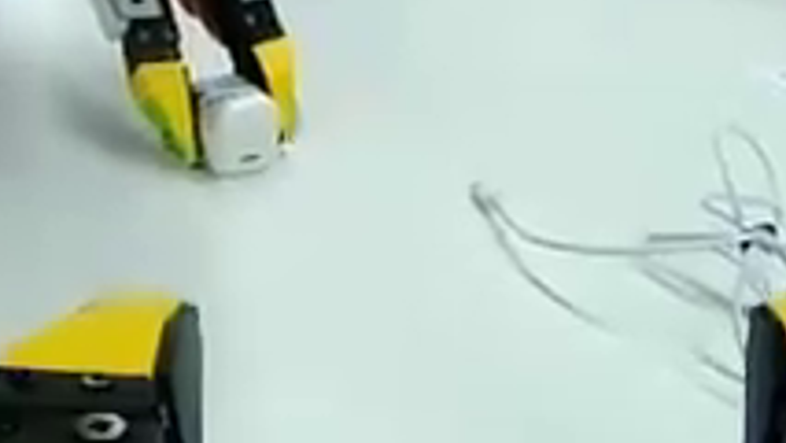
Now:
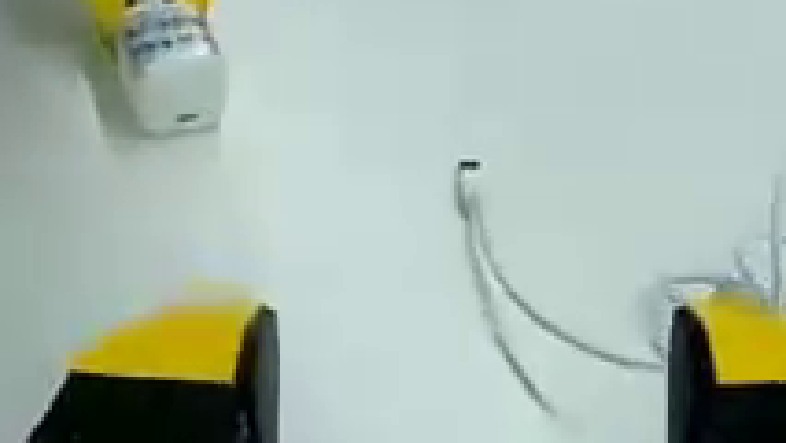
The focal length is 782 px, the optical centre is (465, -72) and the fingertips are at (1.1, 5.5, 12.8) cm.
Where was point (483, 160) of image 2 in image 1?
[493, 179]
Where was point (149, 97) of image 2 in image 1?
[219, 143]
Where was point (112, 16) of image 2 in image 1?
[177, 104]
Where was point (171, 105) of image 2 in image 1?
[237, 146]
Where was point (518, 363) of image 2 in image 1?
[547, 285]
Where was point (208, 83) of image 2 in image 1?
[266, 126]
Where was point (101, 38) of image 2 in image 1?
[161, 131]
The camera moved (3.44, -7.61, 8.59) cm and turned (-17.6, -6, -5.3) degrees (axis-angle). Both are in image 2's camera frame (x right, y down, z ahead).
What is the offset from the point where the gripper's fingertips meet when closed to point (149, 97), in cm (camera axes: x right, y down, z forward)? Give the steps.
Same point in image 1: (219, 143)
Lens distortion: significant, but it mostly cancels in the depth
Corrected for the turn = (219, 143) rotated by (17.6, 6, 5.3) degrees = (306, -123)
Parallax in y = -123 - 97 = -220 px
Pixels from centre = -123 - (-72) = -51 px
Depth = (focal length * move down - pixels from centre * move ahead) / parallax = (782 * (-7.61) - (-51) * 8.59) / (-220) = (-5951.02 - (-438.09)) / (-220) = -5512.93 / (-220) = 25.1 cm
Right of the camera ~ -10.9 cm
Down from the camera ~ 5.8 cm
Offset = (right, down, depth) - fingertips = (-10.9, 5.8, 25.1) - (1.1, 5.5, 12.8) = (-12.0, 0.3, 12.3) cm
Would the fingertips close on that exact spot? no
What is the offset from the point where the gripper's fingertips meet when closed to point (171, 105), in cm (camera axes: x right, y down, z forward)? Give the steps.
Same point in image 1: (237, 146)
Lens distortion: significant, but it mostly cancels in the depth
Corrected for the turn = (237, 146) rotated by (17.6, 6, 5.3) degrees = (323, -119)
Parallax in y = -119 - 105 = -224 px
Pixels from centre = -119 - (-72) = -47 px
Depth = (focal length * move down - pixels from centre * move ahead) / parallax = (782 * (-7.61) - (-47) * 8.59) / (-224) = (-5951.02 - (-403.73)) / (-224) = -5547.29 / (-224) = 24.8 cm
Right of the camera ~ -10.0 cm
Down from the camera ~ 6.0 cm
Offset = (right, down, depth) - fingertips = (-10.0, 6.0, 24.8) - (1.1, 5.5, 12.8) = (-11.1, 0.5, 12.0) cm
Would the fingertips close on that exact spot? no
